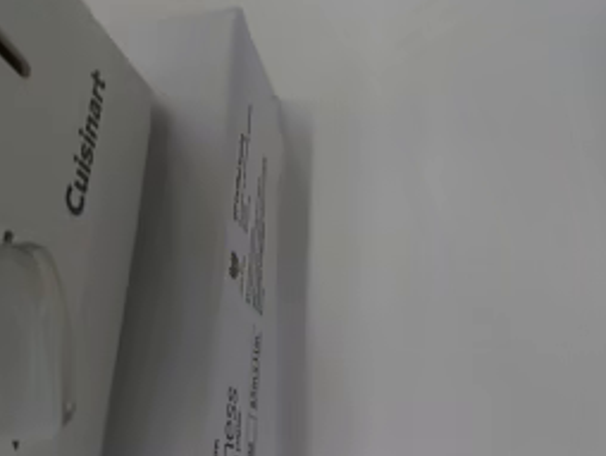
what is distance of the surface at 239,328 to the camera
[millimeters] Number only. 227
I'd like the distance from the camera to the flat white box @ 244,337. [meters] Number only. 0.231
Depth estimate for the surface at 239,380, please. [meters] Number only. 0.222
